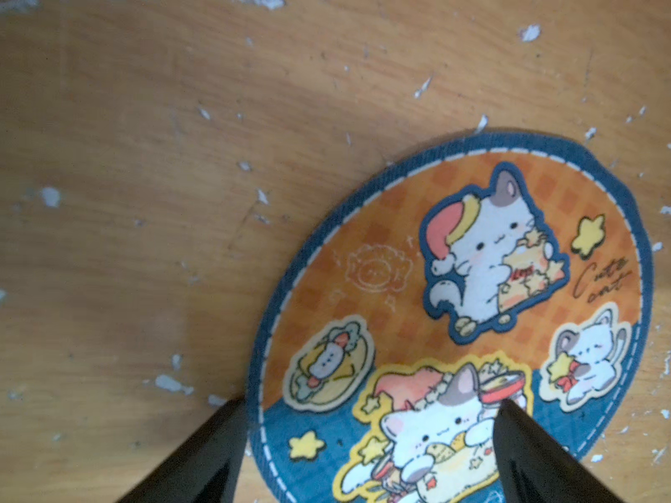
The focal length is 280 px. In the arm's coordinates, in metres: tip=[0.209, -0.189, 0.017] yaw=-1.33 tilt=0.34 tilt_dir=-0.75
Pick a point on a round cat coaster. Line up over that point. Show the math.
Round cat coaster: at (453, 304)
Going straight down, the gripper lands at: (353, 396)
Gap right in the image ≈ 0.038 m
Gap up in the image ≈ 0.029 m
Image right, in the arm's axes = (cos(yaw), sin(yaw)) = (cos(-1.33), sin(-1.33)) = (0.238, -0.971)
Image up, in the arm's axes = (-sin(yaw), cos(yaw)) = (0.971, 0.238)
Move = gap right × image right + gap up × image up = 0.038 × (0.238, -0.971) + 0.029 × (0.971, 0.238) = (0.037, -0.030) m
Goal = tip + move = (0.209, -0.189) + (0.037, -0.030) = (0.246, -0.219) m
Distance to move = √(0.037² + (-0.030)²) = 0.048 m
Lined up before moving (within 0.02 m)? 0.048 ≥ 0.02, so no
